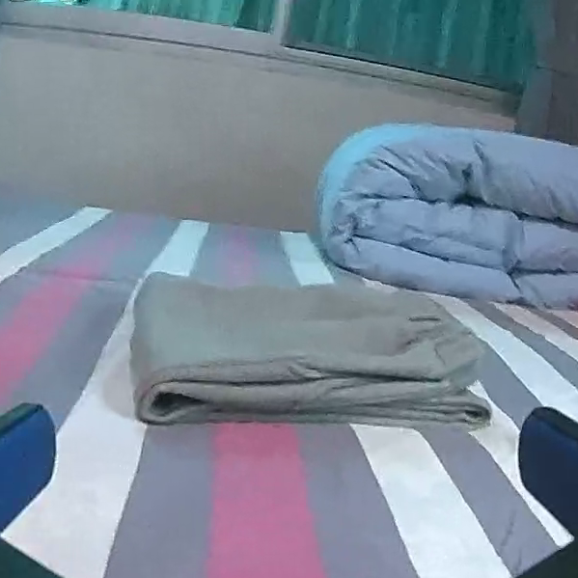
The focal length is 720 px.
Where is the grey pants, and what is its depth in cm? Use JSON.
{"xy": [300, 353], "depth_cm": 51.3}
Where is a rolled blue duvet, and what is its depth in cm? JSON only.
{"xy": [485, 215], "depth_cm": 112.7}
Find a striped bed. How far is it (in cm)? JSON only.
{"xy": [266, 514], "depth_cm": 36.7}
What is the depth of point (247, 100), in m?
1.927
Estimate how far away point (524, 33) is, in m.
2.002
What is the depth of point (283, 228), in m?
1.977
